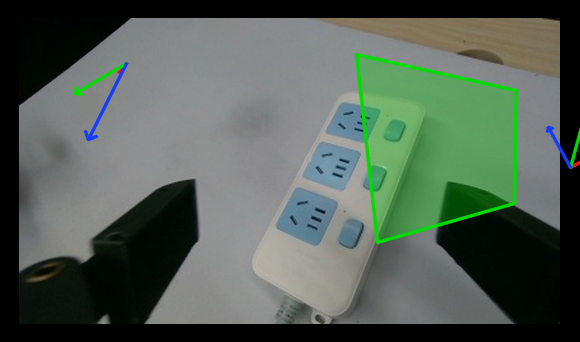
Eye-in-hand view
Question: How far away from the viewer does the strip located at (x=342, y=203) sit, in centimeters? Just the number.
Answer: 18.7

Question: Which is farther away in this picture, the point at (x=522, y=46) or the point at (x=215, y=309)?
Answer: point at (x=522, y=46)

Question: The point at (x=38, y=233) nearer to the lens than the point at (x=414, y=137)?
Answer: no

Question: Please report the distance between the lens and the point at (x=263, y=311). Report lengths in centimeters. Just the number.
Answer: 19.4

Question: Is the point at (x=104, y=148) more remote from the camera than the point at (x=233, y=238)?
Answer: yes

